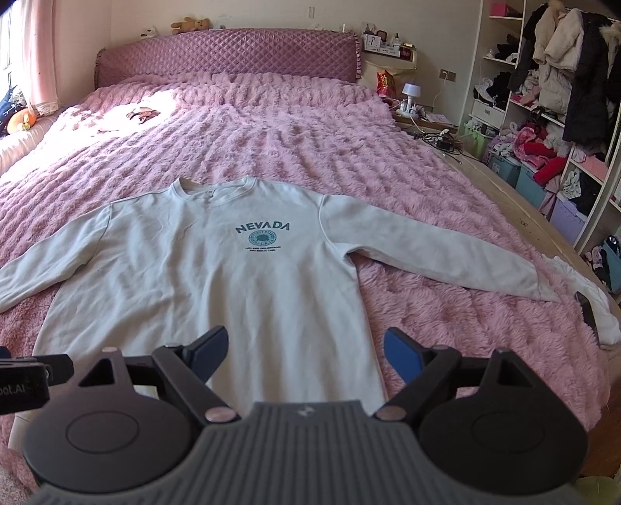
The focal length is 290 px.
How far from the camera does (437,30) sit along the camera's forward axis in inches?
67.44

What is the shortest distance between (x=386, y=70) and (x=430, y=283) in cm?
192.0

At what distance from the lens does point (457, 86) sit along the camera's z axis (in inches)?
81.25

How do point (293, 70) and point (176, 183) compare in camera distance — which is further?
point (293, 70)

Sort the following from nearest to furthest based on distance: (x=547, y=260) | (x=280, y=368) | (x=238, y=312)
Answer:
(x=280, y=368), (x=238, y=312), (x=547, y=260)

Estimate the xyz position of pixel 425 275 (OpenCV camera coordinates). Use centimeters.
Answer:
(19.3, 2.2, 44.1)

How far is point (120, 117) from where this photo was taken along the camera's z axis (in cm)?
114.4

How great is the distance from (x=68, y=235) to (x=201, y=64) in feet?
5.912

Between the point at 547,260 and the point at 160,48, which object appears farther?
the point at 160,48

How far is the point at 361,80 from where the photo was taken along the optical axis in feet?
5.970

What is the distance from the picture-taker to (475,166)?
114.6cm

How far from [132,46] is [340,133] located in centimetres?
188.6

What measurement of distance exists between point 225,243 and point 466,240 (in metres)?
0.453

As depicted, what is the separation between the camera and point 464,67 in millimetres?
1938

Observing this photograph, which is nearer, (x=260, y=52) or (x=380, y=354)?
(x=380, y=354)

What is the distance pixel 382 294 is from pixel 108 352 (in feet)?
1.261

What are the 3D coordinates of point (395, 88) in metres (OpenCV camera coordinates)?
(0.641, -1.239, 1.759)

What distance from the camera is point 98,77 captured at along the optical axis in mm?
1495

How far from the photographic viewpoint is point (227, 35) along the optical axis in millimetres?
1553

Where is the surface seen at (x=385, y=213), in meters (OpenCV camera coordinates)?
(0.164, -0.100, 0.583)

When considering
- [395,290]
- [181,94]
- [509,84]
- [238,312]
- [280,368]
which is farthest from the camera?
[509,84]

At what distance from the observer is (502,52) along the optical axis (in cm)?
166.3

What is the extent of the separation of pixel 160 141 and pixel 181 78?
1.123m
